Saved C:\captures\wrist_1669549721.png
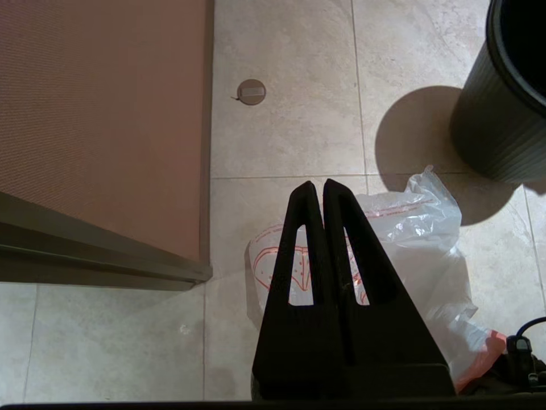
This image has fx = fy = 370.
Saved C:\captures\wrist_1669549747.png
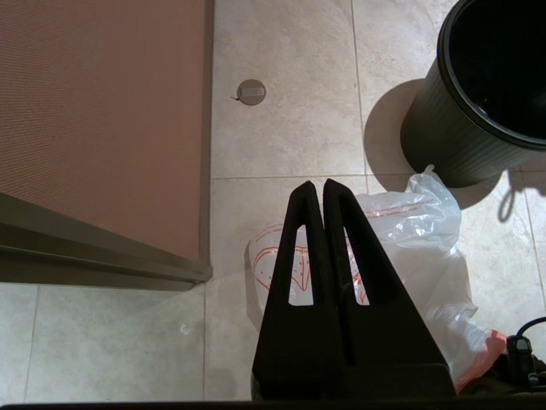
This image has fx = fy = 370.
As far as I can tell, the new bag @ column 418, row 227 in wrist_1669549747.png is fifty-seven centimetres from the camera.
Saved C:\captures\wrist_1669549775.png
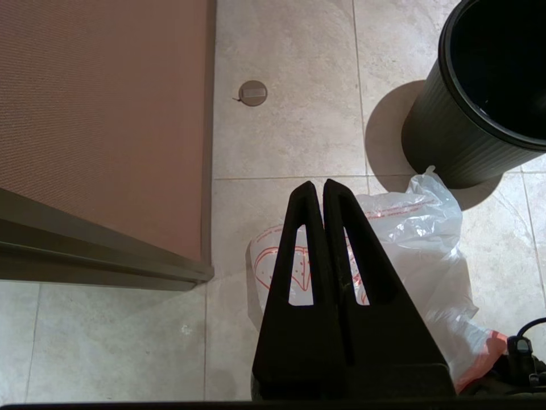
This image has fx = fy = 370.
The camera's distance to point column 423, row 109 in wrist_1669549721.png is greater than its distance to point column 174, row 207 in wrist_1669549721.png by twenty-five centimetres.
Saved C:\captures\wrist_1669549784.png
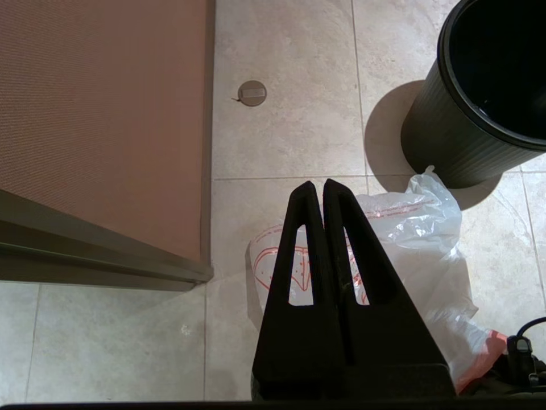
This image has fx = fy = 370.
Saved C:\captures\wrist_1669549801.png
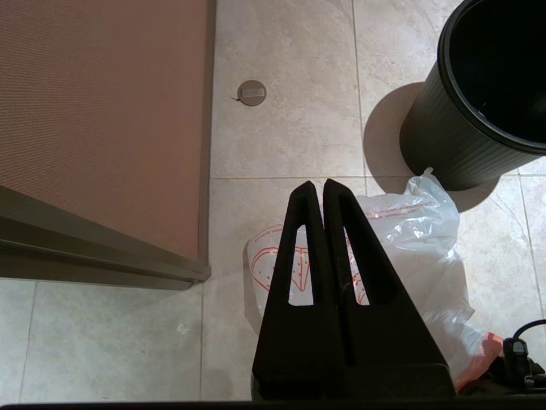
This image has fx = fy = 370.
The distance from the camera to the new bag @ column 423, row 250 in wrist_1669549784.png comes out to fifty-seven centimetres.
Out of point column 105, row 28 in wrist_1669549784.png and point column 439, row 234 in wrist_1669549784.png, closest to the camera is point column 105, row 28 in wrist_1669549784.png.
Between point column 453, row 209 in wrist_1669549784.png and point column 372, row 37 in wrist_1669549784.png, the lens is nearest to point column 453, row 209 in wrist_1669549784.png.
